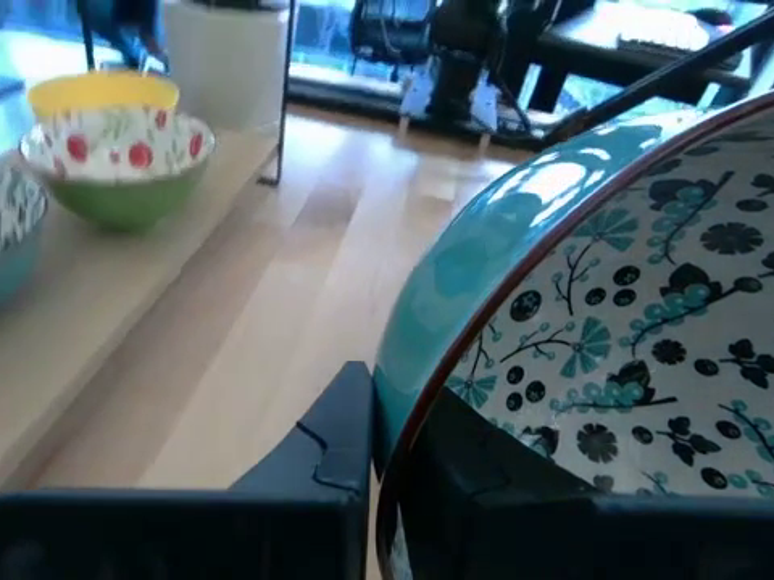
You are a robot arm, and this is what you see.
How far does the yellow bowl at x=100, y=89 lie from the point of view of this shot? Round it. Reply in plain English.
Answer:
Estimated at 18 inches.
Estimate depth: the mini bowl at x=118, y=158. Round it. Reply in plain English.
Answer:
Its depth is about 14 inches.
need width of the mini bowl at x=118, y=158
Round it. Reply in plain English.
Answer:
Around 4 inches across.
